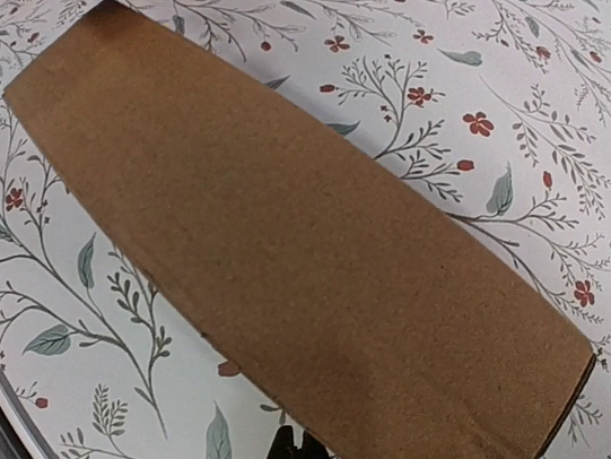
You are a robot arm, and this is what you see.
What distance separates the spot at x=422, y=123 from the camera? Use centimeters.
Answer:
19.0 cm
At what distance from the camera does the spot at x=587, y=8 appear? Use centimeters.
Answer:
22.8 cm
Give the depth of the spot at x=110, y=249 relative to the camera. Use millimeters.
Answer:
174 mm
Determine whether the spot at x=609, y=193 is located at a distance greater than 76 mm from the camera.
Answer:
Yes
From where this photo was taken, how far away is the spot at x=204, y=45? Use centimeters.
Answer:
21.4 cm
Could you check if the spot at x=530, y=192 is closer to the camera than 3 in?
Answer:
No
